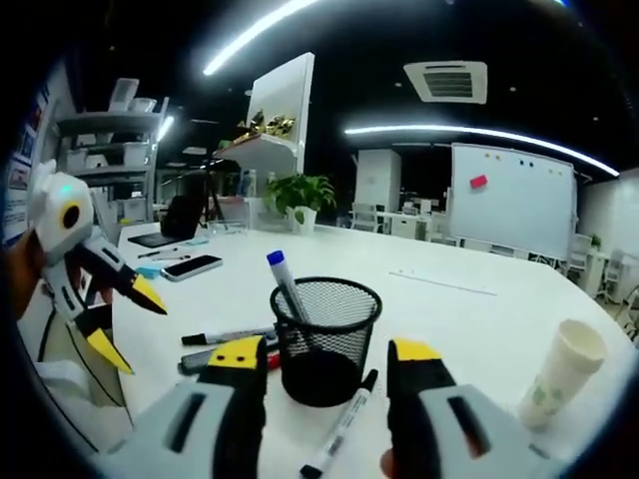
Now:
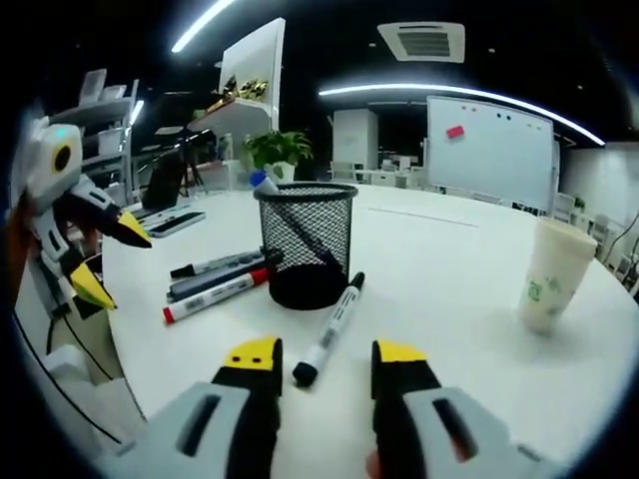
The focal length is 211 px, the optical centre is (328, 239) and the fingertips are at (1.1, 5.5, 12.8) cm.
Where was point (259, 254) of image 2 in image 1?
[273, 335]
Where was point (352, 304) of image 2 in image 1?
[363, 408]
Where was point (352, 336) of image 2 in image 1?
[361, 434]
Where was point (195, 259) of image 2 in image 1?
[207, 325]
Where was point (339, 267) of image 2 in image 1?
[353, 363]
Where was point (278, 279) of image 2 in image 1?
[290, 368]
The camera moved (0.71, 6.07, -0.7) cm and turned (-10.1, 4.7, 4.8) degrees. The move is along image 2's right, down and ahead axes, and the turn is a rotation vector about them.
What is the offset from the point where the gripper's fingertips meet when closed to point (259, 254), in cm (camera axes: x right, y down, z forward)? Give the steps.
In image 1: (273, 335)
Lens distortion: too large to triangulate
Depth ≈ 24.7 cm
Right of the camera ≈ -8.5 cm
Down from the camera ≈ 1.9 cm
From the fingertips = (right, down, depth) − fingertips = (-8.5, 1.9, 24.7) − (1.1, 5.5, 12.8) = (-9.6, -3.6, 11.9) cm
If I closed now, would that point be between the fingertips? no
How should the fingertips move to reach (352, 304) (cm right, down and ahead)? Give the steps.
In image 1: (363, 408)
Lens distortion: too large to triangulate
Depth ≈ 16.5 cm
Right of the camera ≈ 2.0 cm
Down from the camera ≈ 5.3 cm
From the fingertips = (right, down, depth) − fingertips = (2.0, 5.3, 16.5) − (1.1, 5.5, 12.8) = (0.9, -0.2, 3.7) cm
If I closed now, would that point be between the fingertips? no
